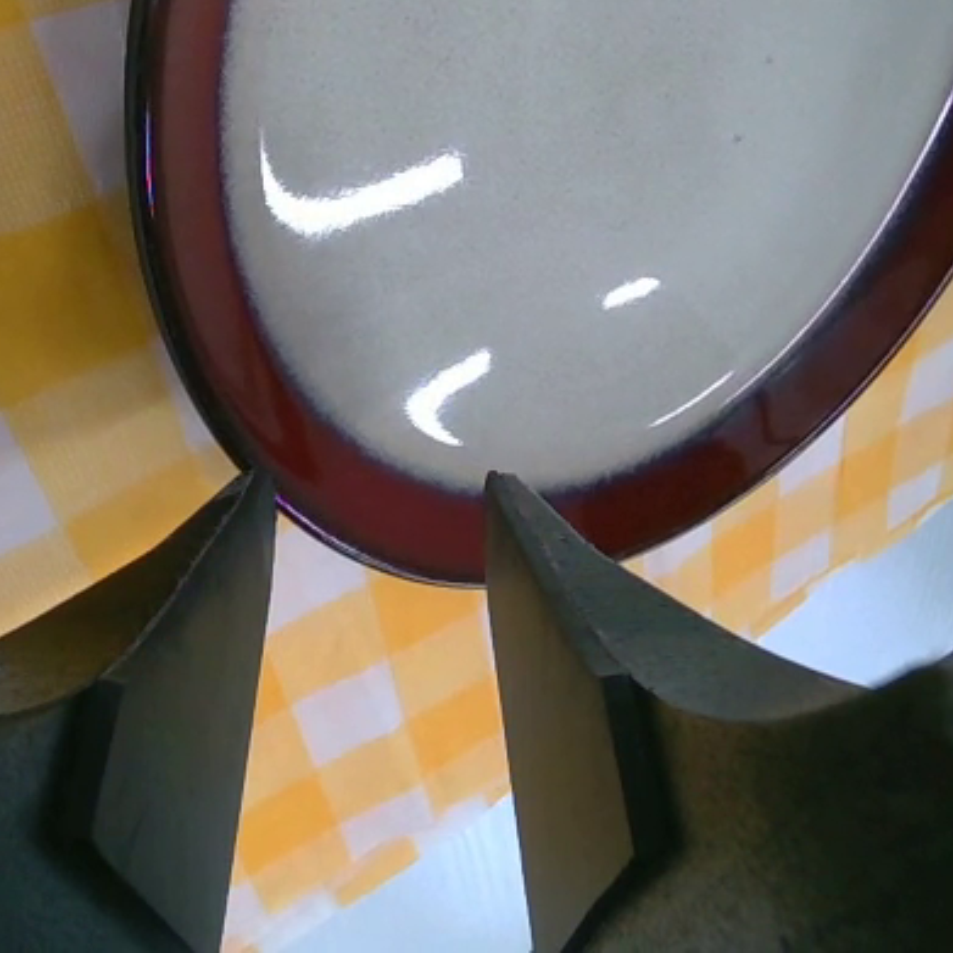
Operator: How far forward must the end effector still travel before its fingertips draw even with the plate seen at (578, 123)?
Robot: ~6.1 cm
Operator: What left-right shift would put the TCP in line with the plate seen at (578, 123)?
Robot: right 3.5 cm
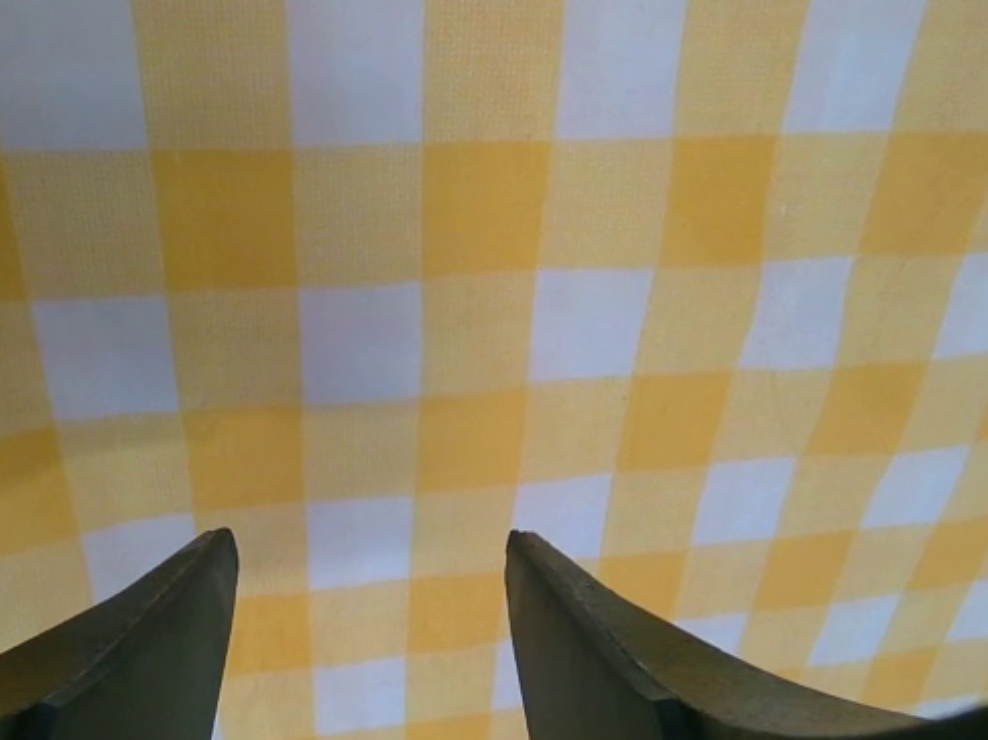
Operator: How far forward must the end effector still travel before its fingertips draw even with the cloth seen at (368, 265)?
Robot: ~4.7 cm
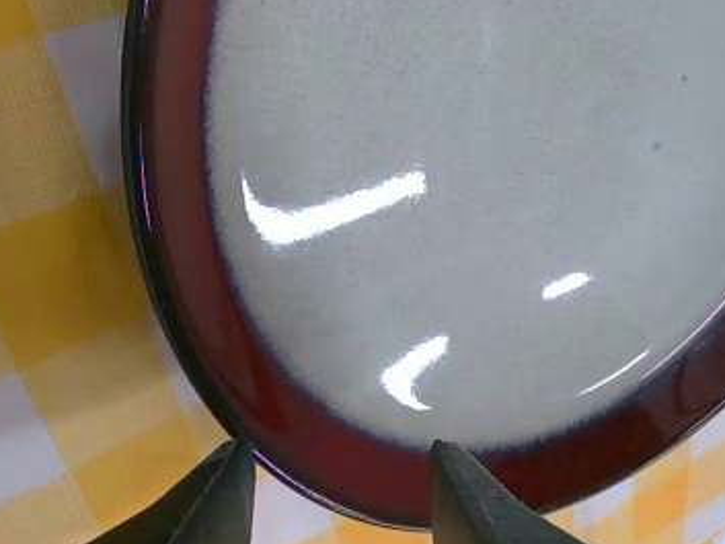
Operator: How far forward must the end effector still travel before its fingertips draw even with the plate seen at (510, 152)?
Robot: ~5.8 cm
